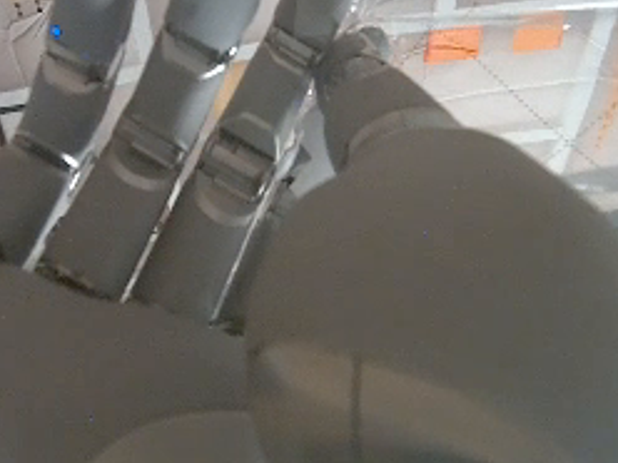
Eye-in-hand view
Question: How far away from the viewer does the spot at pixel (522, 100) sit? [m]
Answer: 0.708 meters from the camera.

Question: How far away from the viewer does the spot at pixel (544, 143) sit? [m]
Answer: 0.760 meters from the camera.

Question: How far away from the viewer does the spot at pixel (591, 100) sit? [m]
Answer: 0.728 meters from the camera.

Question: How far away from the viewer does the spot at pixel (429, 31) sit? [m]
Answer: 0.623 meters from the camera.

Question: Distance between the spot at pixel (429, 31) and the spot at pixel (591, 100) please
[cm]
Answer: My estimate is 24.0 centimeters.

